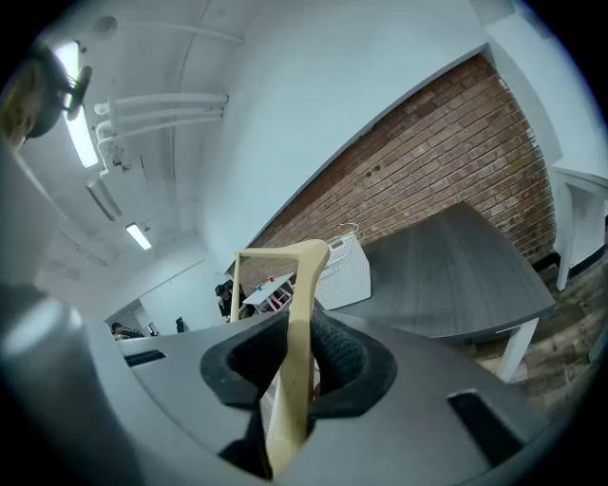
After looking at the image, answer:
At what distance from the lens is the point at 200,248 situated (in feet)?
12.759

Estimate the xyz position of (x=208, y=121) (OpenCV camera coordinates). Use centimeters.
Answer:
(-104.3, -135.2, 117.4)

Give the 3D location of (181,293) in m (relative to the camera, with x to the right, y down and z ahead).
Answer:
(-3.253, 1.465, 3.140)

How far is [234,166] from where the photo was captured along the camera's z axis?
1.488 meters

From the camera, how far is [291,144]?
37.87 inches

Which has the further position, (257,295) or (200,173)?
(200,173)

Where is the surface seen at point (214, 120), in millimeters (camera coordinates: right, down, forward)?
(-997, -1388, 1214)

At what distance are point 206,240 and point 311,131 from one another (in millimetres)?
3946

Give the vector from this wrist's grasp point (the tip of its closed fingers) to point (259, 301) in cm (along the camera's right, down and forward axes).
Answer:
(-46.6, 65.1, 144.3)

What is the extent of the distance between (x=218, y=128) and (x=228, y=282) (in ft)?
9.432

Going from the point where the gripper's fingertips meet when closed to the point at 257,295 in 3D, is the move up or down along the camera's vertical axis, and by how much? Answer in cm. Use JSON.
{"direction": "down", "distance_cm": 69.9}

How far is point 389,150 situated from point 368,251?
0.687 meters

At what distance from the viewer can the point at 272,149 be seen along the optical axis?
42.52 inches

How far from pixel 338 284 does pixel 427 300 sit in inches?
12.48

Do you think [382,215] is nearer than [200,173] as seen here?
Yes

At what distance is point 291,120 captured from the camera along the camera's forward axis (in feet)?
2.823

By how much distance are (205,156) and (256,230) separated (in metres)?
1.488

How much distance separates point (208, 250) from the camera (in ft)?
12.930

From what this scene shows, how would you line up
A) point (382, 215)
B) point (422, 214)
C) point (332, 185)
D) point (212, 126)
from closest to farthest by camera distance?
point (422, 214) → point (382, 215) → point (332, 185) → point (212, 126)

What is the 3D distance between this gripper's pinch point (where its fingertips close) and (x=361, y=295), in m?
0.528

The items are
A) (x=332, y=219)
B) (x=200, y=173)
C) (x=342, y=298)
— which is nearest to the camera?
(x=342, y=298)

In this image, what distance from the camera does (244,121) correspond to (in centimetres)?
110.2

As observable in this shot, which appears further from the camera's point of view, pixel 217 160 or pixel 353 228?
pixel 217 160

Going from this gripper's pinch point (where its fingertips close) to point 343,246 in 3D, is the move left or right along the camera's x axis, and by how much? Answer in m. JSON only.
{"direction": "right", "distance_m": 0.260}

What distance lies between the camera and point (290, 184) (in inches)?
44.98

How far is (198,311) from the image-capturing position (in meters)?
3.212

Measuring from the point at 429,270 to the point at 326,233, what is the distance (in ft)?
3.050
